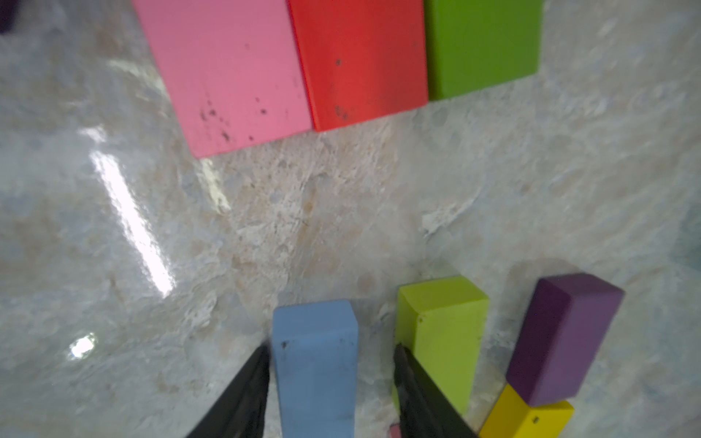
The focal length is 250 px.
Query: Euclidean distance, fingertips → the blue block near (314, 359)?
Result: roughly 2.0 cm
